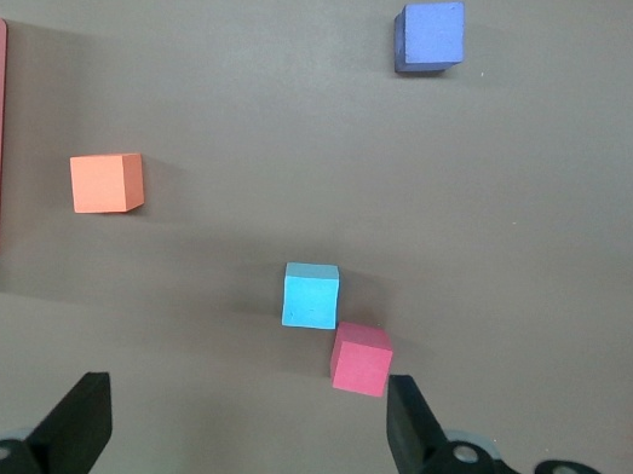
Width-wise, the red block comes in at 6.7 centimeters.
